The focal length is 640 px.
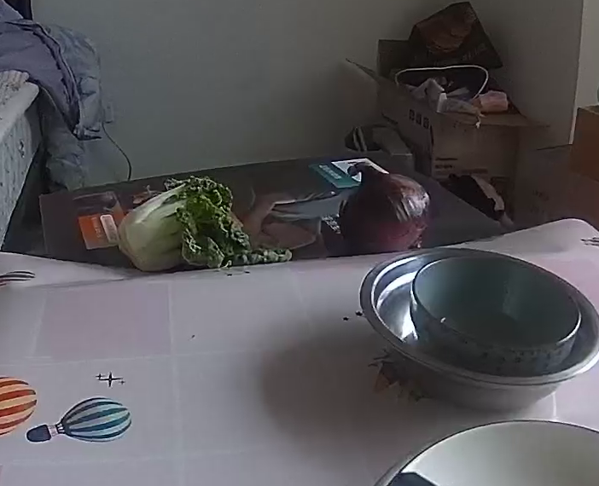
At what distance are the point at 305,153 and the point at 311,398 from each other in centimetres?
169.4

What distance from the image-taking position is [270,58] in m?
1.900

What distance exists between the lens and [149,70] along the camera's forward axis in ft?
6.004

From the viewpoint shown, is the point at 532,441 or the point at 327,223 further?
the point at 327,223

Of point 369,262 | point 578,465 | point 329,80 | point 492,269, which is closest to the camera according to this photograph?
point 578,465

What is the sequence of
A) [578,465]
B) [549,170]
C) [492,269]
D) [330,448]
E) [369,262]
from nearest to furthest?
1. [578,465]
2. [330,448]
3. [492,269]
4. [369,262]
5. [549,170]

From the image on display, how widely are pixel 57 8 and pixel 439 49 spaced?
112.7 centimetres

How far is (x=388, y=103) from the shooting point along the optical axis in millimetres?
1962

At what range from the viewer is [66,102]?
4.740 ft

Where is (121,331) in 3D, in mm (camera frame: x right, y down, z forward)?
(-131, 65, 456)

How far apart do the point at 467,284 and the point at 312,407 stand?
0.479 feet

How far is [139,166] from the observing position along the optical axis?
6.356ft

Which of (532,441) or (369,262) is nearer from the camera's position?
(532,441)

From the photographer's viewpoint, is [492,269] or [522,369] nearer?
[522,369]

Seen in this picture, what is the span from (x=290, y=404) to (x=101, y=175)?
5.420ft

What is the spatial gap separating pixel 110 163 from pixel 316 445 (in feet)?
5.568

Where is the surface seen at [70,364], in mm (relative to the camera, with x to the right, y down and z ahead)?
(-159, 84, 417)

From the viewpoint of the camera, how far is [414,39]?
1888 millimetres

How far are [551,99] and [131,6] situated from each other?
1203 millimetres

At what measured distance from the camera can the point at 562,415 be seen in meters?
0.389

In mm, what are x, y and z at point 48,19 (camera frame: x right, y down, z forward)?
(-703, -681, 1687)

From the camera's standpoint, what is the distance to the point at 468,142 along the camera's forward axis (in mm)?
1708

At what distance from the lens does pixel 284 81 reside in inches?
76.47
